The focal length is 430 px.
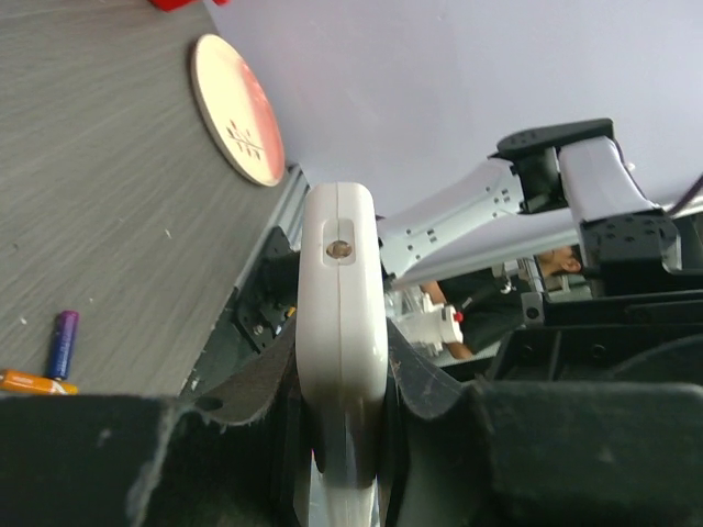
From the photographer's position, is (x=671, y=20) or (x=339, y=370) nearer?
(x=339, y=370)

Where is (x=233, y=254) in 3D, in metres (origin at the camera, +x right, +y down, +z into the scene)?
(-0.137, -0.013, 0.495)

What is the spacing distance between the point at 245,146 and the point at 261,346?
27.2 cm

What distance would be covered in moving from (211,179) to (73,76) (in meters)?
0.174

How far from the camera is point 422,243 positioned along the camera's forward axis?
0.489 metres

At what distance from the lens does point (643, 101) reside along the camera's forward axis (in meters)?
0.672

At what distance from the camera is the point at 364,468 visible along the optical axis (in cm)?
9.3

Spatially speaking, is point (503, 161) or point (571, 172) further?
point (503, 161)

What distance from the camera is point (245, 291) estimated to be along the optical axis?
0.483m

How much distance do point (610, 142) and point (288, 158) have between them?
0.511 m

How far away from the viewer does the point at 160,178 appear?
408mm

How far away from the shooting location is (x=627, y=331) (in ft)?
0.579

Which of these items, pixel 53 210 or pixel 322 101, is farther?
pixel 322 101

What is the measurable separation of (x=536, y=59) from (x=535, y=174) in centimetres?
26.3

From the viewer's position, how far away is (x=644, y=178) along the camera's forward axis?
745 millimetres

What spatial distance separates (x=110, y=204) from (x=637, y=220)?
0.404 m

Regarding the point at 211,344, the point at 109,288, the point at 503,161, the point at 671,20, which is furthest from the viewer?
the point at 671,20

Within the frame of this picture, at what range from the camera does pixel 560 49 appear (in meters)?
0.641

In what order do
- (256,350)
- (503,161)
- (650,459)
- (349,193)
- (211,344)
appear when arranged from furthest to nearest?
1. (503,161)
2. (256,350)
3. (211,344)
4. (349,193)
5. (650,459)

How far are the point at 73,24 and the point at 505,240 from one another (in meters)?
0.716

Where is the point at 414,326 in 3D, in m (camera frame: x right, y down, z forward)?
(0.151, 0.148, 1.051)

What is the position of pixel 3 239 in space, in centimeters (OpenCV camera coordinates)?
(-20.8, -1.5, 25.4)

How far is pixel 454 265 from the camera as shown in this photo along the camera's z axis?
848 mm
